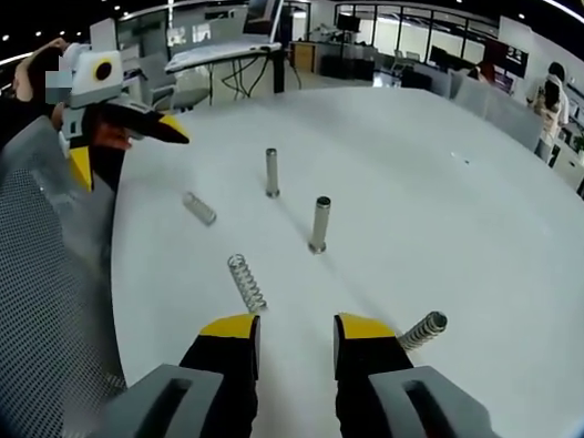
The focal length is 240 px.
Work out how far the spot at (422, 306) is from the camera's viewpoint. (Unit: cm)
It's 17.1 cm away.

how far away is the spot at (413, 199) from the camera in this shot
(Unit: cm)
27.6 cm from the camera.

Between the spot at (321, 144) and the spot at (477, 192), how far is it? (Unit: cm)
roughly 27.7 cm

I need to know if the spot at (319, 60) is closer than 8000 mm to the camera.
yes

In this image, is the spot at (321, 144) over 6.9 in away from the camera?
yes

